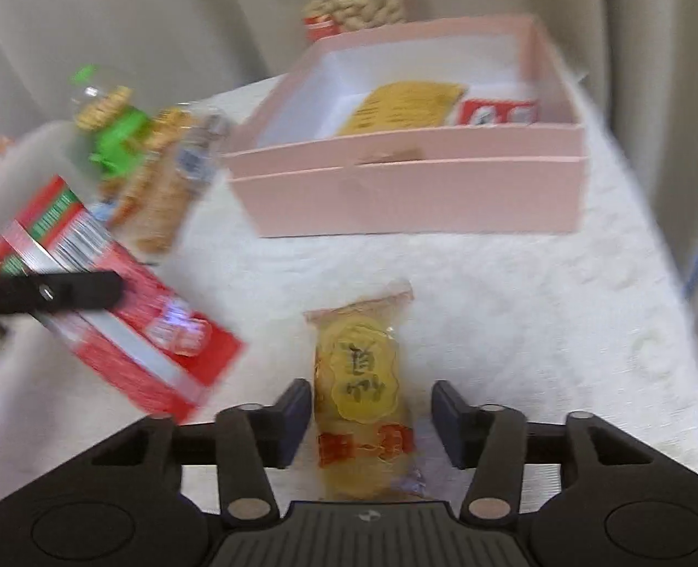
[request] Quick one: the spot at (190, 439) nearer the lens than the spot at (144, 327)?
[reply] Yes
[request] depth from camera for the spot at (573, 234)
[reply] The depth is 0.203 m.
[request] How far does the spot at (454, 170) lie from the point of view of this shot?
[reply] It's roughly 0.200 m from the lens.
[request] distance camera the spot at (236, 259)
[reply] Close to 0.274 m.
[request] Not the pixel distance, the real one: how far is the spot at (144, 327) from the spot at (190, 439)?
[reply] roughly 0.122 m
[request] In this picture, how far from the camera is the spot at (52, 335)?
[reply] Roughly 0.296 m from the viewpoint.
[request] If I'm looking through this camera, how far away is the spot at (326, 100)?
[reply] I'd estimate 0.345 m.
